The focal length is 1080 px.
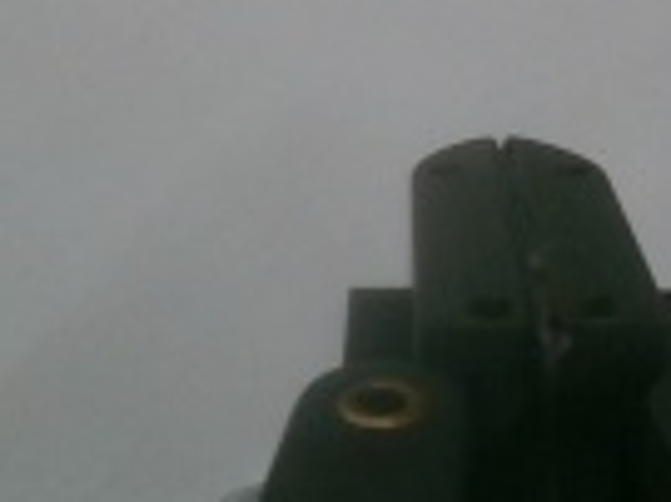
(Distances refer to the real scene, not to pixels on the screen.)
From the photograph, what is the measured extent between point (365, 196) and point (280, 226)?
0.045 feet

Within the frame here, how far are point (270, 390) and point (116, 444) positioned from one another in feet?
0.069

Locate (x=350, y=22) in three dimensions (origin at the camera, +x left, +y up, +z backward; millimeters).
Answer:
(-3, 39, -180)

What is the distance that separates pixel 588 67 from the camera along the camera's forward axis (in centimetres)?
17.8

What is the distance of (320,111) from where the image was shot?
171 millimetres

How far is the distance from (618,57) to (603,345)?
12.3cm

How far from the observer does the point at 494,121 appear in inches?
6.75

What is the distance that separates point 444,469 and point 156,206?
0.111 meters

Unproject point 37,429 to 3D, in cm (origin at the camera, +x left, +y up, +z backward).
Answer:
(3.8, -2.3, -14.4)

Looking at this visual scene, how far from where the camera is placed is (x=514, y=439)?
6.9 cm

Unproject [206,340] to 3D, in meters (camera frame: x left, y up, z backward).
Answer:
(0.018, -0.012, -0.151)

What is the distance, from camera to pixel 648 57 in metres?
0.180

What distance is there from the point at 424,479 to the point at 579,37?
140mm

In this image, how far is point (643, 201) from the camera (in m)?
0.165

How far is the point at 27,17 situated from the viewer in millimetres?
176

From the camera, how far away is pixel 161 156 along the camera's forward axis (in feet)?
0.541

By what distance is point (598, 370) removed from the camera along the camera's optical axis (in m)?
0.068
